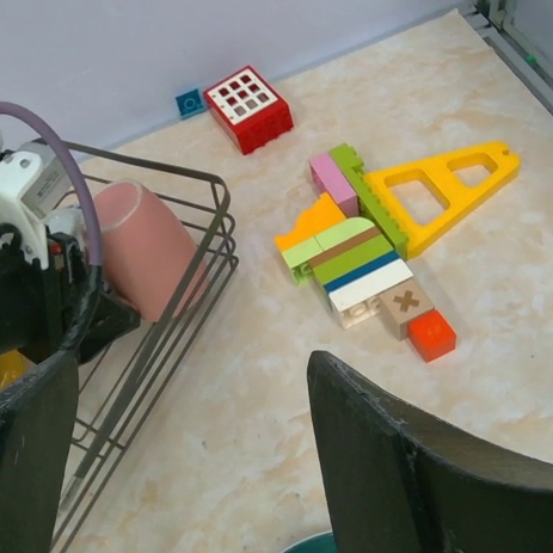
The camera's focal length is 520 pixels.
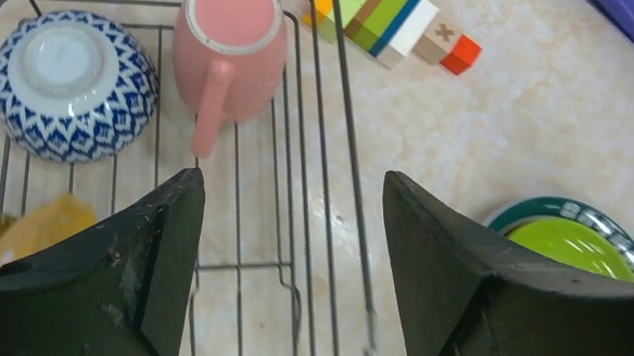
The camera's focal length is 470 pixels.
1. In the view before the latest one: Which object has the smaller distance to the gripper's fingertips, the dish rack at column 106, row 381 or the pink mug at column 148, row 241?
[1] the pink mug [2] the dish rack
1
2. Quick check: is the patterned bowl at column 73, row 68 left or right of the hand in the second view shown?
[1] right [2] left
2
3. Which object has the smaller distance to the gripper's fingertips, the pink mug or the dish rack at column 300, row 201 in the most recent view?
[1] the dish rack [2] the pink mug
2
